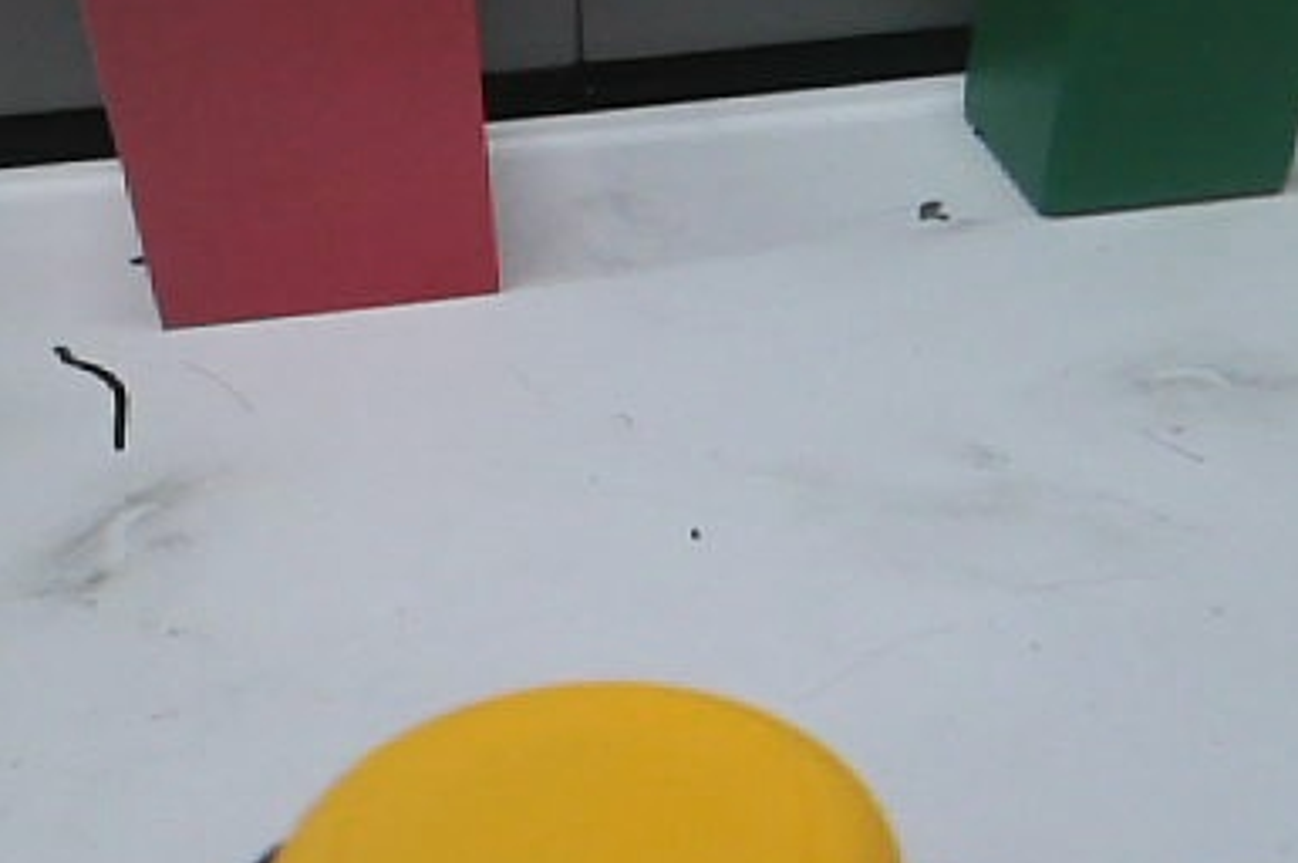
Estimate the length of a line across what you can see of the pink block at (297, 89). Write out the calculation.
Real size ≈ 5.8 cm
Edges: (110, 105), (479, 74)
Apparent size = √((479 − 110)² + (105 − 74)²) = 370 px
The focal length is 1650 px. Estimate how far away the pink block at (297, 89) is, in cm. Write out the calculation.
Depth = focal length × real size / apparent size = 1650 × 5.8 / 370 = 25.9 cm
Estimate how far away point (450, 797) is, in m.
0.103
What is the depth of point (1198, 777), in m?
0.205
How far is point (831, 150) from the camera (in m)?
0.332
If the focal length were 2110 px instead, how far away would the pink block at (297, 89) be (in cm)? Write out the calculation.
Depth = focal length × real size / apparent size = 2110 × 5.8 / 370 = 33.1 cm
